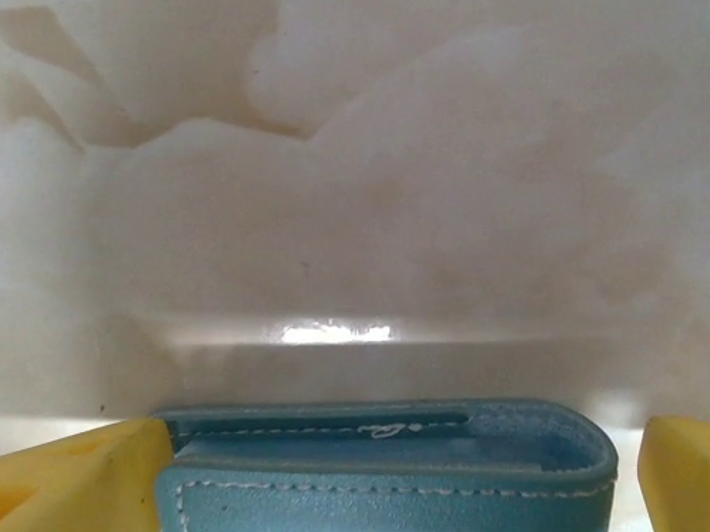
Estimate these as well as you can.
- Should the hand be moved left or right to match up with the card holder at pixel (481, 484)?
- Right.
